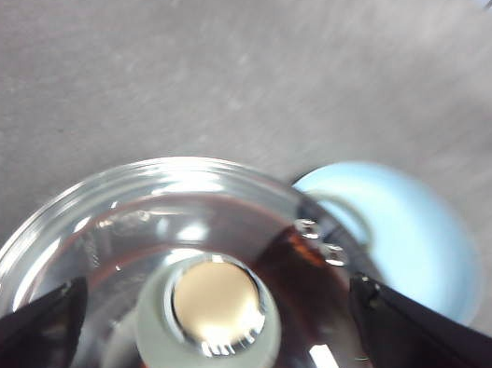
Prompt: What's the spacing between the jaw tips and the lid at (216, 269) (inches)? A rough figure will do. Don't use digits.
Response: three inches

